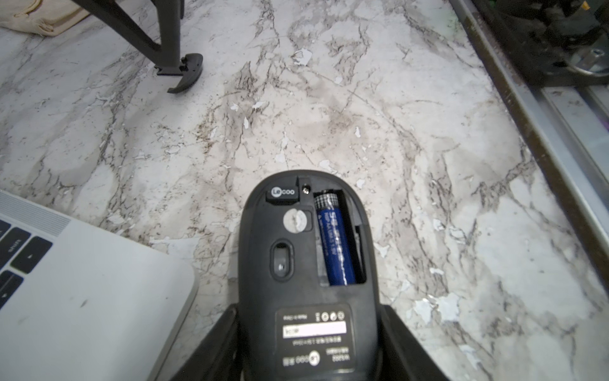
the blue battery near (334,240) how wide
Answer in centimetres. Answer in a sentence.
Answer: The physical width of the blue battery near (334,240) comes out to 1.0 cm.
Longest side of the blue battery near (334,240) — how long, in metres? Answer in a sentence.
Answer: The span of the blue battery near (334,240) along its longest direction is 0.036 m.
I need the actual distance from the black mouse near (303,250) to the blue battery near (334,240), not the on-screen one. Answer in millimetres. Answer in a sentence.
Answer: The direct distance between the black mouse near (303,250) and the blue battery near (334,240) works out to 13 mm.
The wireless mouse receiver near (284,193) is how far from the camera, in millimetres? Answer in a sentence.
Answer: Along the camera's viewing axis, the wireless mouse receiver near (284,193) is 94 mm out.
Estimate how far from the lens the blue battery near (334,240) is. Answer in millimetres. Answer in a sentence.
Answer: Along the camera's viewing axis, the blue battery near (334,240) is 87 mm out.
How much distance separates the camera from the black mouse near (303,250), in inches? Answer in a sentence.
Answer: The distance from the camera to the black mouse near (303,250) is 3.3 in.
